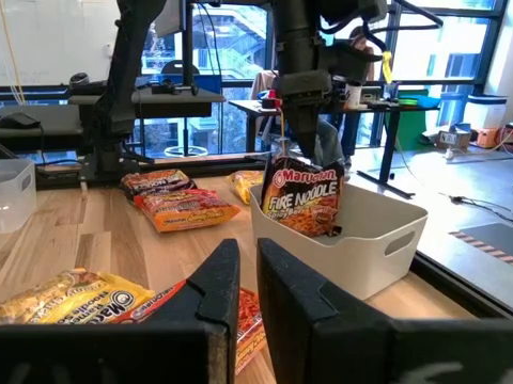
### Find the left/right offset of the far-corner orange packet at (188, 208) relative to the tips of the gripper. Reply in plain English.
The horizontal offset in the image from the tool tip to the far-corner orange packet at (188, 208) is 0.056 m to the left.

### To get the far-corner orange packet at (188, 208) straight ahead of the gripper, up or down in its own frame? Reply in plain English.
In the gripper frame, pointing straight at the far-corner orange packet at (188, 208) requires the gripper to move down.

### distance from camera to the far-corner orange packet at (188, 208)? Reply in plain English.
The camera is separated from the far-corner orange packet at (188, 208) by 0.529 m.

